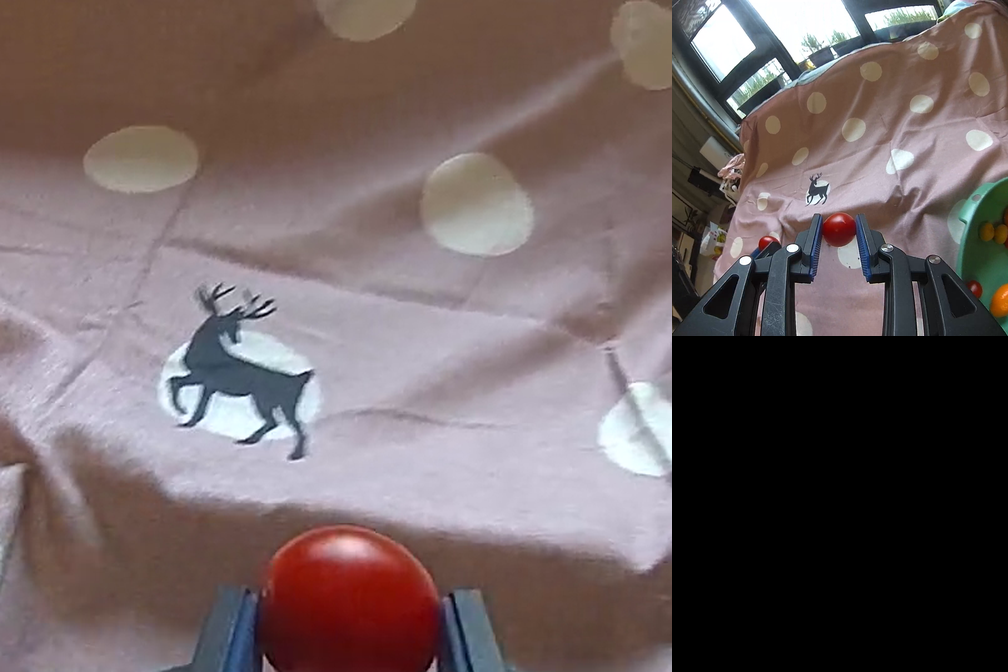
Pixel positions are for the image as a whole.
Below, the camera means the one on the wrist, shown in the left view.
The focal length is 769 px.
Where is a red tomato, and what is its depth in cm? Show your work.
Pixel: (348, 624)
Endpoints: (260, 617), (440, 617)
Span in the image = 440 − 260 = 180 px
True span ≈ 2.7 cm
Depth = focal length × true span ÷ span in the image = 769 × 2.7 ÷ 180 = 11.5 cm
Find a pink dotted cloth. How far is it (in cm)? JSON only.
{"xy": [104, 301], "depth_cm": 33.4}
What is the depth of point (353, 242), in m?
0.40
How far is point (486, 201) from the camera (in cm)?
42.4
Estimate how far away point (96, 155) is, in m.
0.41
